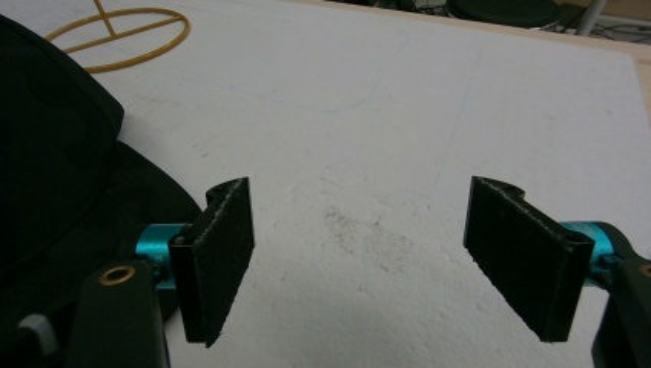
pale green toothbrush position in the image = Not found.
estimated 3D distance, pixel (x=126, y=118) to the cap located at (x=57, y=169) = 3 in.
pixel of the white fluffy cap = White fluffy cap not visible.
